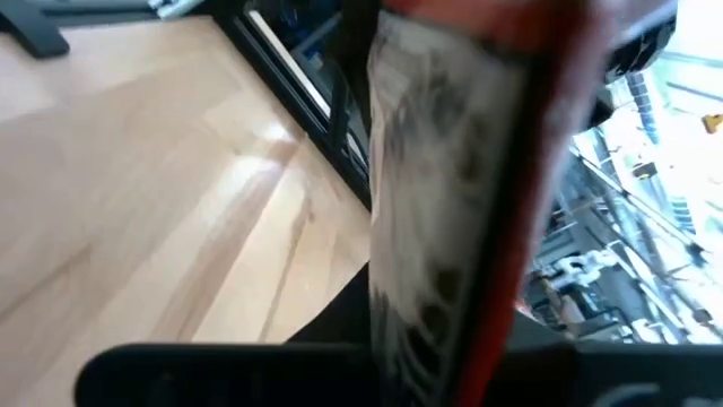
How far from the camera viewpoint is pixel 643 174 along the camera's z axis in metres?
3.652

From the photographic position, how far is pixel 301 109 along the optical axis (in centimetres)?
48.6

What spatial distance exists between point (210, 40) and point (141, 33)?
0.109 m

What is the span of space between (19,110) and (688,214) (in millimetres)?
4797

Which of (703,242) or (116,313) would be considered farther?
(703,242)

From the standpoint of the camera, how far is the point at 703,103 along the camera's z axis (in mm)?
3143

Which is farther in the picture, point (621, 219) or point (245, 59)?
point (621, 219)

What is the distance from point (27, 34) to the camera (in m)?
0.202

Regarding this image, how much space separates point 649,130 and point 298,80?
413.0 centimetres

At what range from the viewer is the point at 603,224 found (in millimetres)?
3923

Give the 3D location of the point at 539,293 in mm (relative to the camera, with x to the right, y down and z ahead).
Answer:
(1622, 808, 3343)

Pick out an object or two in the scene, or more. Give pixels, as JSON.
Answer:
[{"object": "bag", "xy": [453, 193]}]

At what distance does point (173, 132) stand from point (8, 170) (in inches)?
4.59

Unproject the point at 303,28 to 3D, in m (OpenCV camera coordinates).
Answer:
(-0.374, -1.106, 2.282)

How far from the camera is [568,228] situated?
401.2 centimetres

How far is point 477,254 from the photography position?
1.95 inches

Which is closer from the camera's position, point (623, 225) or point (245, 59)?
point (245, 59)

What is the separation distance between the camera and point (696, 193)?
3492 mm
